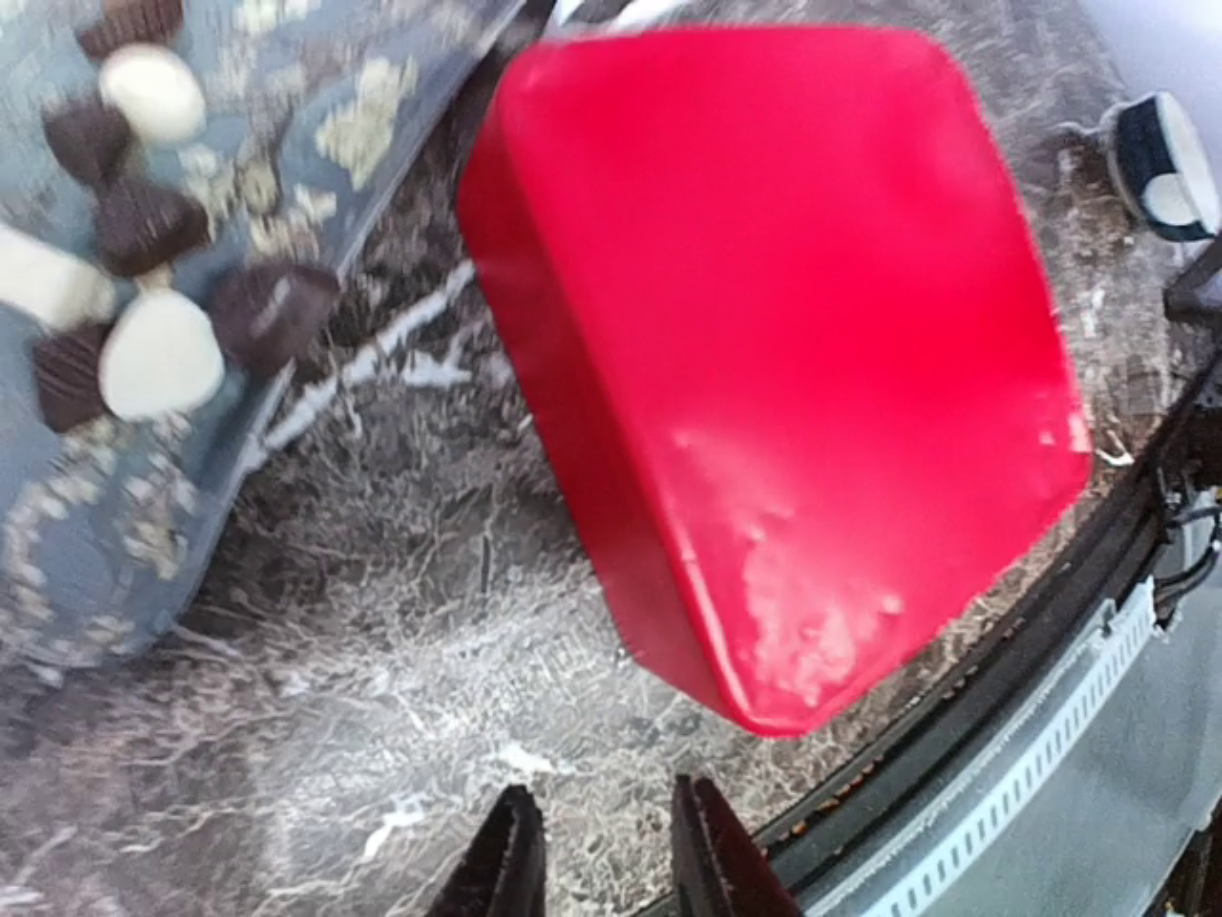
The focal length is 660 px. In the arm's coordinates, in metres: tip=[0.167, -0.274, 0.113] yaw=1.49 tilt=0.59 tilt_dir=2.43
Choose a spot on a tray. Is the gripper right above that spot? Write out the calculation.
Tray: pixel (117, 507)
Where the gripper would land: (480, 658)
Offset right in the picture ~ -0.107 m
Offset up in the picture ~ 0.046 m
Picture right, in the arm's axes = (cos(yaw), sin(yaw)) = (cos(1.49), sin(1.49)) = (0.081, 0.997)
Picture up, in the arm's axes = (-sin(yaw), cos(yaw)) = (-0.997, 0.081)
Move = offset right * picture right + offset up * picture up = -0.107 * (0.081, 0.997) + 0.046 * (-0.997, 0.081) = (-0.055, -0.103) m
New position = tip + move = (0.167, -0.274) + (-0.055, -0.103) = (0.112, -0.377) m
Length of the move = sqrt((-0.055)**2 + (-0.103)**2) = 0.117 m
Lined up (within 0.02 m)? 0.117 >= 0.02, so no
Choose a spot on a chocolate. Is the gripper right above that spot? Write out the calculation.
Chocolate: pixel (270, 306)
Where the gripper would land: (480, 658)
Offset right in the picture ~ -0.058 m
Offset up in the picture ~ 0.096 m
Picture right, in the arm's axes = (cos(yaw), sin(yaw)) = (cos(1.49), sin(1.49)) = (0.081, 0.997)
Picture up, in the arm's axes = (-sin(yaw), cos(yaw)) = (-0.997, 0.081)
Move = offset right * picture right + offset up * picture up = -0.058 * (0.081, 0.997) + 0.096 * (-0.997, 0.081) = (-0.100, -0.050) m
New position = tip + move = (0.167, -0.274) + (-0.100, -0.050) = (0.067, -0.324) m
Length of the move = sqrt((-0.100)**2 + (-0.050)**2) = 0.112 m
Lined up (within 0.02 m)? 0.112 >= 0.02, so no
